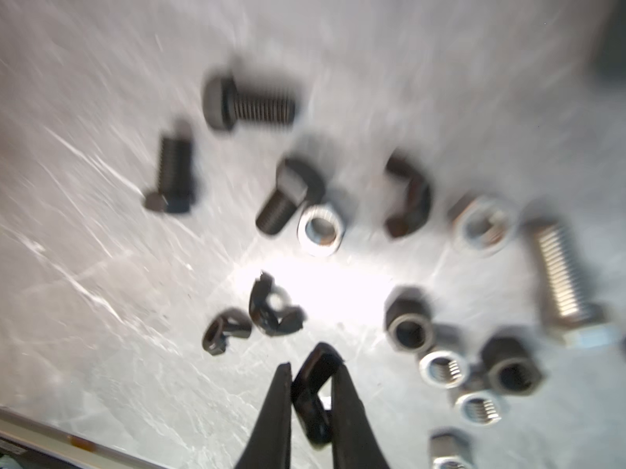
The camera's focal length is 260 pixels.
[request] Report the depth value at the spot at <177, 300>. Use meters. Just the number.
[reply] 0.187
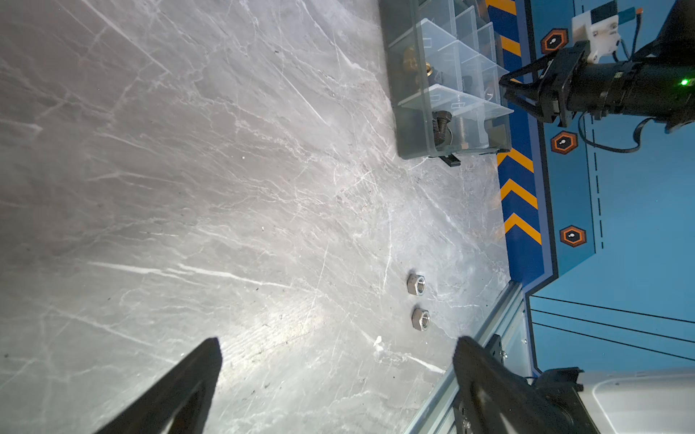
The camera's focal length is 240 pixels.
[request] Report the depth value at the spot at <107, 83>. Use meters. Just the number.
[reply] 0.134
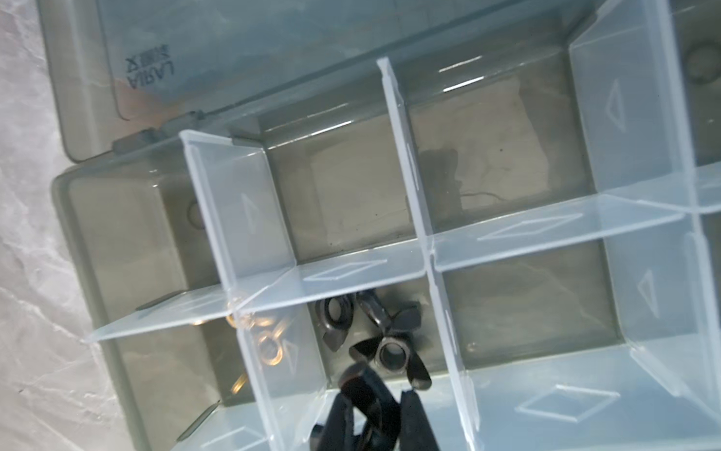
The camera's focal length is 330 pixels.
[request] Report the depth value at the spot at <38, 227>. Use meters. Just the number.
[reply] 0.216
